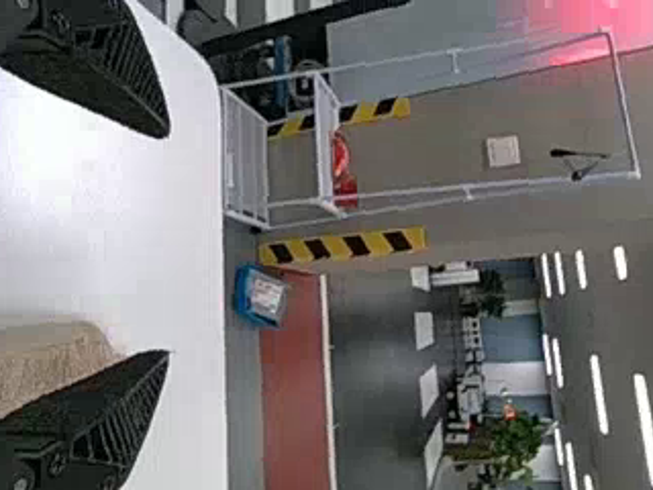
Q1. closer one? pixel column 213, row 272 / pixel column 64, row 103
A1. Pixel column 64, row 103.

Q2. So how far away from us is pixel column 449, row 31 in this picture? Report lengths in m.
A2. Around 2.01 m.

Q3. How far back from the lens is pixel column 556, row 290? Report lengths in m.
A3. Around 10.29 m.

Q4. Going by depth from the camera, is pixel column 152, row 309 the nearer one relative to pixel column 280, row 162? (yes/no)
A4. Yes.

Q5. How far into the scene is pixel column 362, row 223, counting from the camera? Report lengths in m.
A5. Around 1.97 m.

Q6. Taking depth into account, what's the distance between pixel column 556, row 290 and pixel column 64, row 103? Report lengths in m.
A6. Around 11.54 m.

